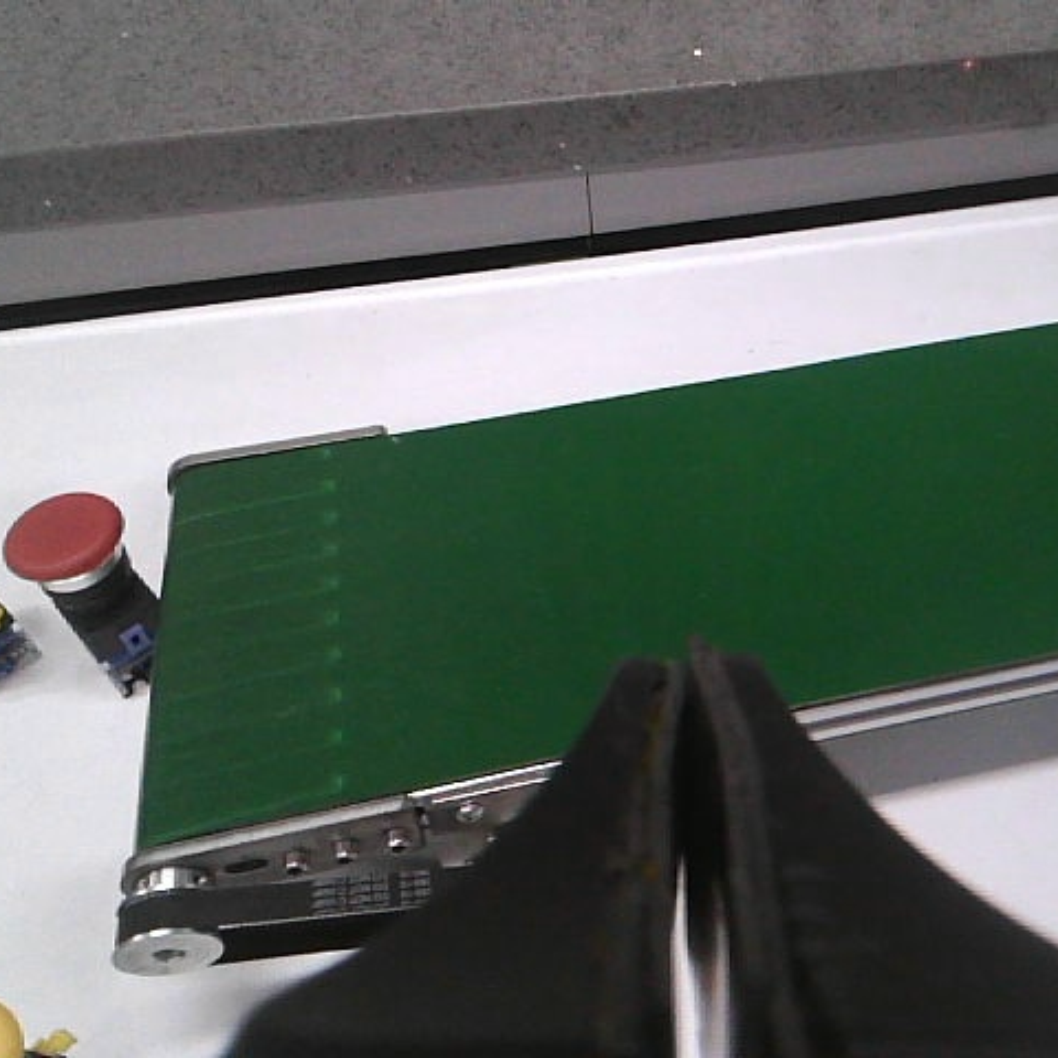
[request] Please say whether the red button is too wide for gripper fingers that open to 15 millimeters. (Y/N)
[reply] Y.
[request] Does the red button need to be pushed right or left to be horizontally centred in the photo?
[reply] right
